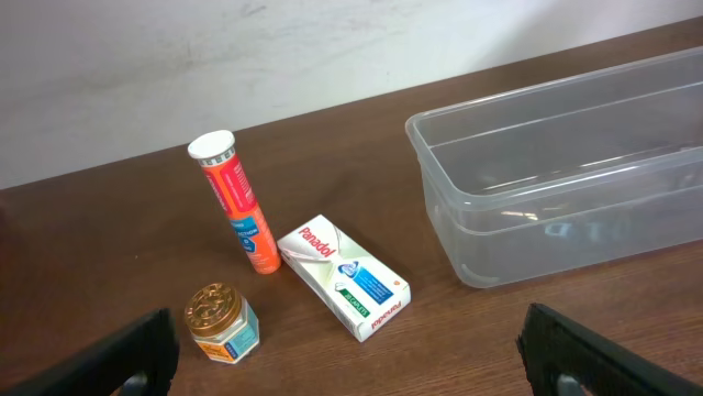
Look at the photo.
What is the Euclidean distance from the gripper fingertips to the slim orange tube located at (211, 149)?
Answer:
about 7.9 inches
Along the approach vector, what's the offset from the TCP to the small white box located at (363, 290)?
Answer:
about 5.5 inches
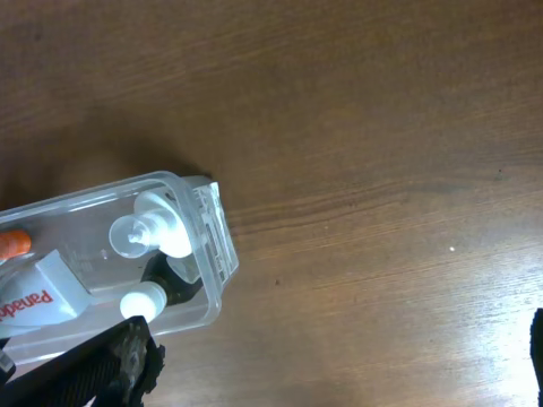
What is the Euclidean distance from the gripper fingertips to the orange tube?
Answer:
about 17.5 inches
Along the approach vector, what's the offset from the TCP to the bottle cap located at (143, 303)?
Answer:
about 6.1 inches
